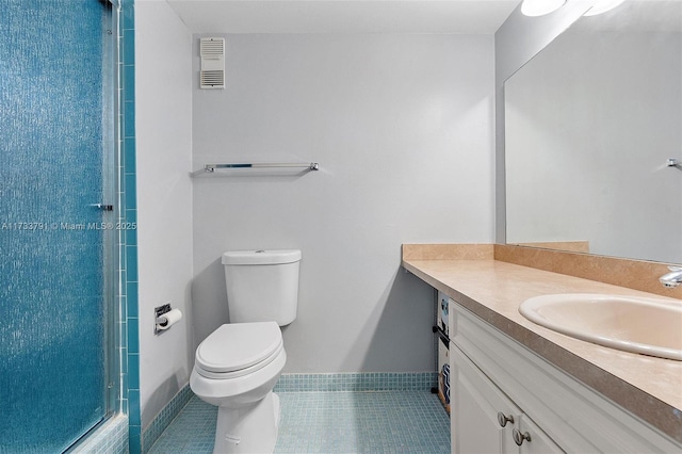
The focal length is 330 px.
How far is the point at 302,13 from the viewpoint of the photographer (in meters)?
1.71

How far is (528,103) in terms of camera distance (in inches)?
63.4

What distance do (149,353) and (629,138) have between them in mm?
2002

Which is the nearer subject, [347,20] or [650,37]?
[650,37]

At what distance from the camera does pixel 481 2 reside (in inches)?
64.7

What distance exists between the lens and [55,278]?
3.48 ft

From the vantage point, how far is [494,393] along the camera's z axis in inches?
32.5

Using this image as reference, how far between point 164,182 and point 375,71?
1.30 m

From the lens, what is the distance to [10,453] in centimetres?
91

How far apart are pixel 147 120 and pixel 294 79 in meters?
0.83

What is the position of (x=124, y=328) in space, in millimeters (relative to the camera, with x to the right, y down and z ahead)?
(-900, 422, 1354)

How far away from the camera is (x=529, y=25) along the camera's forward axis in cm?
159

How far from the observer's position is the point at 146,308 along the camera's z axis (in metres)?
1.43

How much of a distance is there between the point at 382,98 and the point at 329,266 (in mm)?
1024

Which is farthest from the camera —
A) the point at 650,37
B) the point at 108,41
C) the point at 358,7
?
the point at 358,7

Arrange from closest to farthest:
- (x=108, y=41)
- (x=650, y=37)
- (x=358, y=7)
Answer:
(x=650, y=37) → (x=108, y=41) → (x=358, y=7)

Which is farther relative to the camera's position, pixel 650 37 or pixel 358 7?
pixel 358 7

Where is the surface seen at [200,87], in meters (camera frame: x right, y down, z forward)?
(-0.81, -0.80, 1.89)

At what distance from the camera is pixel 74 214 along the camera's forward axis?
114cm

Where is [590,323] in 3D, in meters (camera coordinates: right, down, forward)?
(0.65, 0.25, 0.85)

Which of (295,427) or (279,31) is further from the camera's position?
(279,31)

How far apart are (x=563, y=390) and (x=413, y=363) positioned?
1432 millimetres

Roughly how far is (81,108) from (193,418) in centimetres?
148
